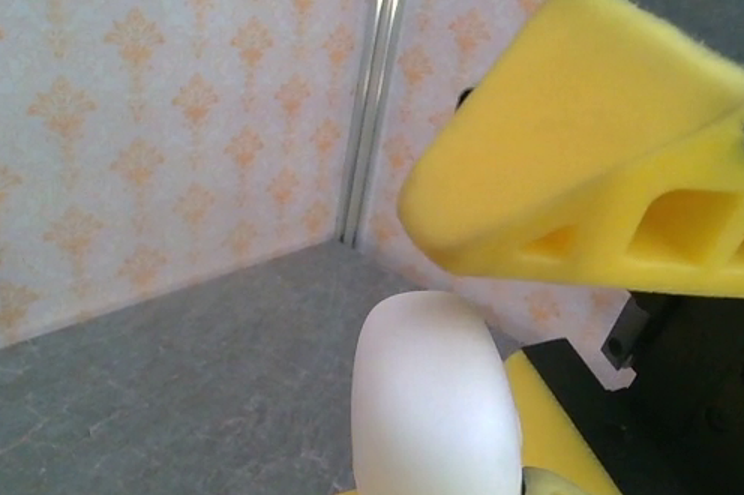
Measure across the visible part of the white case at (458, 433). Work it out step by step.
Actual span ≈ 2.0 cm
Opposite edges: (353, 439), (517, 430)
Span in pixels = √((517 − 353)² + (439 − 430)²) = 164 px
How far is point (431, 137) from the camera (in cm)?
83.6
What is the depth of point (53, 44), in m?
0.509
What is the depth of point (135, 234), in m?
0.657
